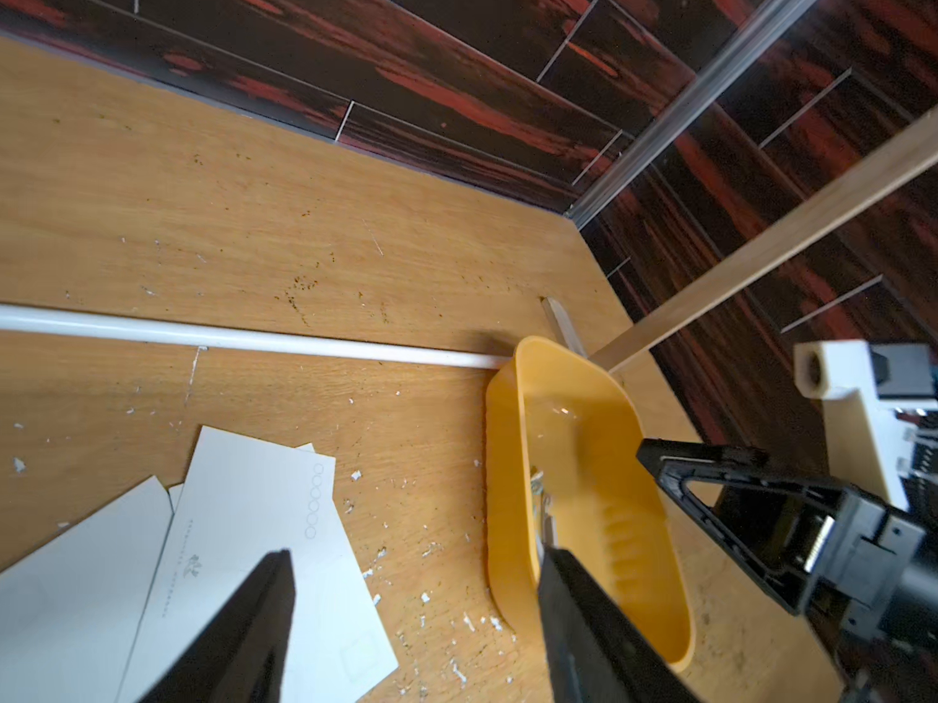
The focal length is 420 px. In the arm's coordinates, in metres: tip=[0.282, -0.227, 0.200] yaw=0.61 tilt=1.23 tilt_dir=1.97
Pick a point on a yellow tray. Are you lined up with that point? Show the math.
Yellow tray: pixel (561, 418)
Spot straight below the gripper: (228, 654)
Error right in the picture ≈ 0.290 m
Error up in the picture ≈ 0.207 m
Picture right, in the arm's axes = (cos(yaw), sin(yaw)) = (cos(0.61), sin(0.61)) = (0.820, 0.573)
Picture up, in the arm's axes = (-sin(yaw), cos(yaw)) = (-0.573, 0.820)
Move = error right * picture right + error up * picture up = 0.290 * (0.820, 0.573) + 0.207 * (-0.573, 0.820) = (0.119, 0.336) m
Target = tip + move = (0.282, -0.227) + (0.119, 0.336) = (0.401, 0.109) m
Distance to move = sqrt(0.119^2 + 0.336^2) = 0.356 m
Lined up (within 0.02 m)? 0.356 >= 0.02, so no
